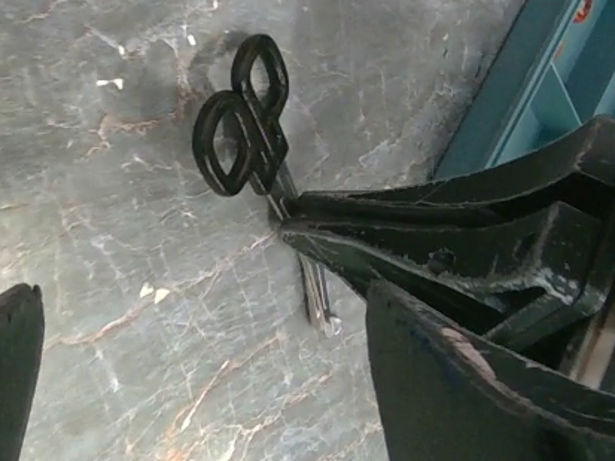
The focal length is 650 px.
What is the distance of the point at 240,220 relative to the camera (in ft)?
0.82

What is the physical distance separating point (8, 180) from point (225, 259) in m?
0.09

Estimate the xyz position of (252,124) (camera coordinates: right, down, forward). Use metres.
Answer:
(-0.020, -0.038, 0.231)

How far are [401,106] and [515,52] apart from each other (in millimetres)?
81

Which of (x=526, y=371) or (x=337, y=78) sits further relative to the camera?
(x=337, y=78)

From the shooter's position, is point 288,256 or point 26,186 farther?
point 288,256

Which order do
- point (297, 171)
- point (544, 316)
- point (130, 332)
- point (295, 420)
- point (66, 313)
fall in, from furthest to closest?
1. point (295, 420)
2. point (297, 171)
3. point (130, 332)
4. point (66, 313)
5. point (544, 316)

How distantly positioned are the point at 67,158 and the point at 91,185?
0.041ft

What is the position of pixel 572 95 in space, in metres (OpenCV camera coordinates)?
(0.153, -0.079, 0.401)

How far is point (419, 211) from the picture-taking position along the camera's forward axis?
0.709ft

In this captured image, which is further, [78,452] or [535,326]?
[78,452]

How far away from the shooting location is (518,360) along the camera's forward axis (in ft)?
0.34

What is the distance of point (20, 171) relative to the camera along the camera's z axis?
183 millimetres

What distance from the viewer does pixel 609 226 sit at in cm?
16.3

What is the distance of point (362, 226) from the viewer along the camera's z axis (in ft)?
0.74

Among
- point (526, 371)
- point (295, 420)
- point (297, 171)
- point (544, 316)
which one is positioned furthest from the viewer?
point (295, 420)

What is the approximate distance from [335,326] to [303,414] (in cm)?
4.5

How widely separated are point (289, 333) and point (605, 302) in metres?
0.15

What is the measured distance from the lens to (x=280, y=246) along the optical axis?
271 mm

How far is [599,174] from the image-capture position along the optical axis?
0.558 ft

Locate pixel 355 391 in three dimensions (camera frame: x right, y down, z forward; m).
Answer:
(0.023, 0.082, 0.336)

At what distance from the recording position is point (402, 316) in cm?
12.3

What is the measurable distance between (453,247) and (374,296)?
6.2 cm
